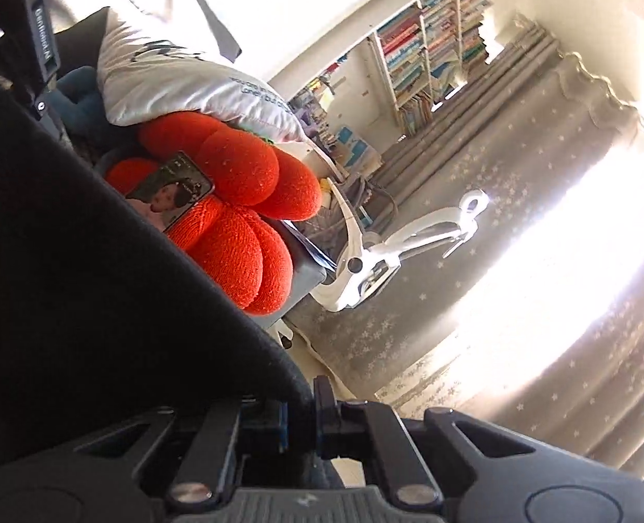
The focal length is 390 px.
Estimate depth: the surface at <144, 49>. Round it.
23 in
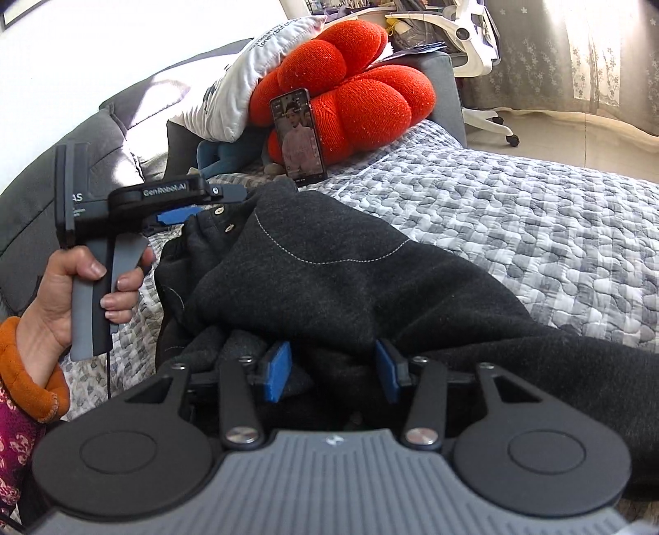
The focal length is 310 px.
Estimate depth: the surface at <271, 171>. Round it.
22 in
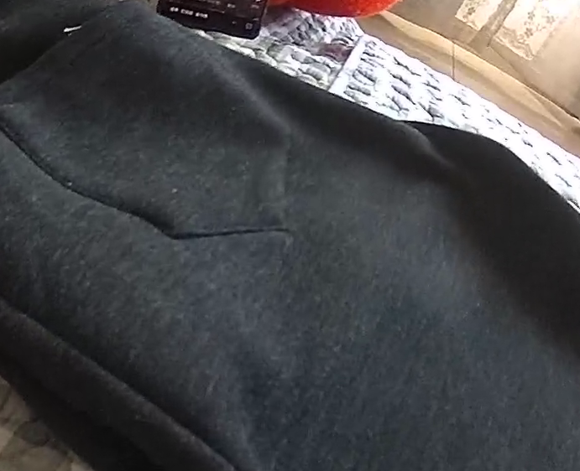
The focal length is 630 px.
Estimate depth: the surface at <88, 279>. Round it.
7 in
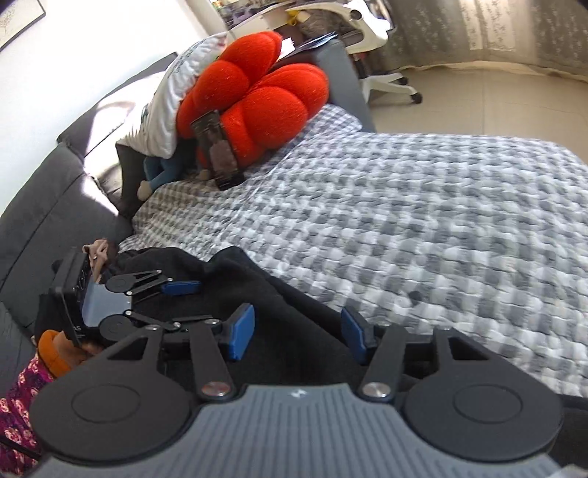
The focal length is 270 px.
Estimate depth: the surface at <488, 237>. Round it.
9 in
